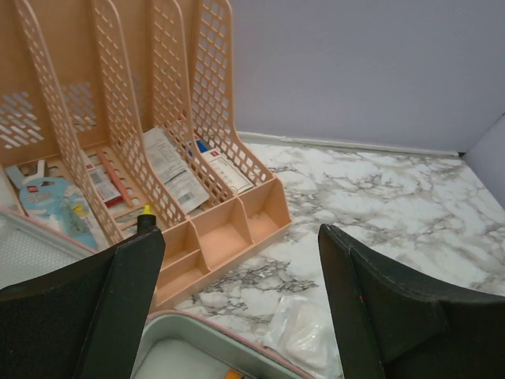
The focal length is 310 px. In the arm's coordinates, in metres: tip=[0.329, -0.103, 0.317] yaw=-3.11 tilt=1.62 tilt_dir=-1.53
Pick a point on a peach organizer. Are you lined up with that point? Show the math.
Peach organizer: at (97, 73)
Spot straight below the gripper: (189, 377)
Error right in the picture ≈ -0.193 m
Error up in the picture ≈ 0.348 m
Picture right, in the arm's axes = (cos(yaw), sin(yaw)) = (cos(-3.11), sin(-3.11)) = (-1.000, -0.032)
Picture up, in the arm's axes = (-sin(yaw), cos(yaw)) = (0.032, -1.000)
Move = error right · picture right + error up · picture up = -0.193 · (-1.000, -0.032) + 0.348 · (0.032, -1.000) = (0.204, -0.342) m
New position = tip + move = (0.329, -0.103) + (0.204, -0.342) = (0.533, -0.445) m
Distance to move = √(0.204² + (-0.342)²) = 0.398 m
Lined up (within 0.02 m)? 0.398 ≥ 0.02, so no
